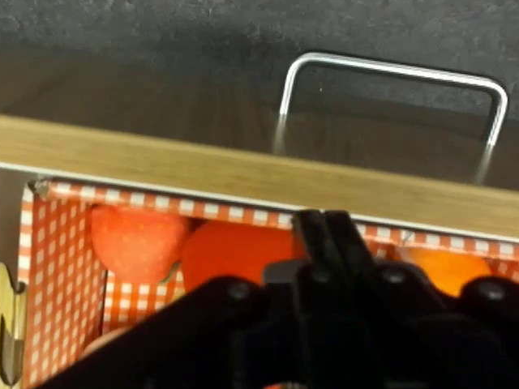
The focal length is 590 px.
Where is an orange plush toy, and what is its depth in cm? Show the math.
Position in the image: (138, 236)
Edge pixels: (91, 240), (180, 251)
Apparent size = sqrt((180 - 91)^2 + (251 - 240)^2) = 90 px
Actual size ≈ 4.8 cm
Depth = focal length * actual size / apparent size = 590 * 4.8 / 90 = 31.5 cm
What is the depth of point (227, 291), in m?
0.119
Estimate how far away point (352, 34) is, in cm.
101.2
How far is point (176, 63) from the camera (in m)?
1.053
